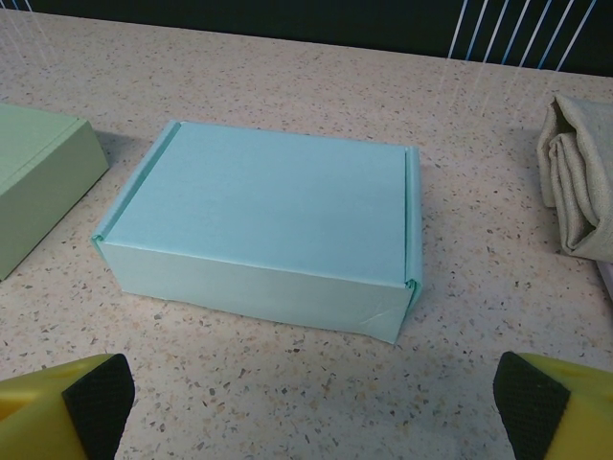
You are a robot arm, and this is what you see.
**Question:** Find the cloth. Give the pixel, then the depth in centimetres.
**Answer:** [579, 182], 20.6 centimetres

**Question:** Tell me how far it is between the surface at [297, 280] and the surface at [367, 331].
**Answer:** 4.7 centimetres

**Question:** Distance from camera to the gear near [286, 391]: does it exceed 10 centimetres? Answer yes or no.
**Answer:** I'd need a view that shows the gear, and this one doesn't.

